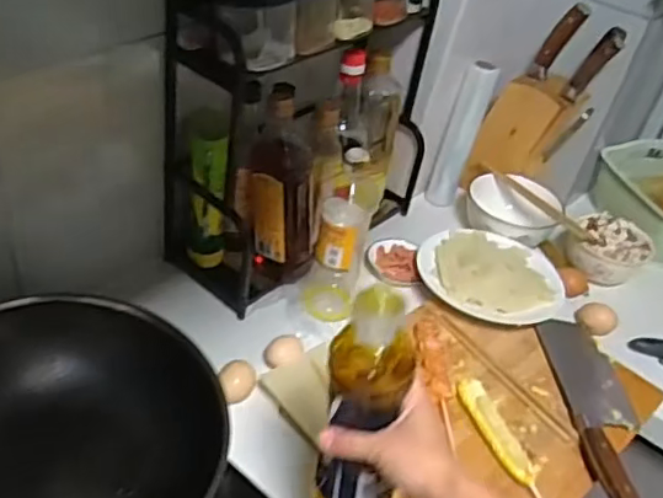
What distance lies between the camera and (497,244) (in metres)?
1.076

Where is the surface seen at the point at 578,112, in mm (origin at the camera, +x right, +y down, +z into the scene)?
(376, -209, 1122)

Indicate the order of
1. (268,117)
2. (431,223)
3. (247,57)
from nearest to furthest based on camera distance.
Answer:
1. (247,57)
2. (268,117)
3. (431,223)

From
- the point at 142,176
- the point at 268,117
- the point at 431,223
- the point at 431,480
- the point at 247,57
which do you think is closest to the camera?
the point at 431,480

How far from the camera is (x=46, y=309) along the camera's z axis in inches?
26.76

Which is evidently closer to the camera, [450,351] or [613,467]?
[613,467]

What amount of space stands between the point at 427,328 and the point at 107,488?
0.469 metres

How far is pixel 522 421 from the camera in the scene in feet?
2.854

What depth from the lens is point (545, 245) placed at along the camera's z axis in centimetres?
117.9

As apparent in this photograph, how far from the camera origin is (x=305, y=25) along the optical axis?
2.575 feet

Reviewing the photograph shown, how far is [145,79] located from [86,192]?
182mm

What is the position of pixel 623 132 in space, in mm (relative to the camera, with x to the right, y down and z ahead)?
(540, -217, 1371)

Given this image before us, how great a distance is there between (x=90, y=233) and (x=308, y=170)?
1.111 feet

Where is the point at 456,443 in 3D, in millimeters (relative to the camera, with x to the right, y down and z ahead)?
(142, 223, 812)

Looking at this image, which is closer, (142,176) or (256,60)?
(256,60)

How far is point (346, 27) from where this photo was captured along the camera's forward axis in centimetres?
86.5

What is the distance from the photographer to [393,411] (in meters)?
0.551

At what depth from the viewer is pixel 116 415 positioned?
676 millimetres

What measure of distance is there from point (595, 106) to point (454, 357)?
0.487 metres

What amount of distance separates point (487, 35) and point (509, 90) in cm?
9.7

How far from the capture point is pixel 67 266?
0.982 metres

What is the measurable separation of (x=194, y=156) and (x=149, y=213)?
7.49 inches

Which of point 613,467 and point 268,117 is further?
point 268,117
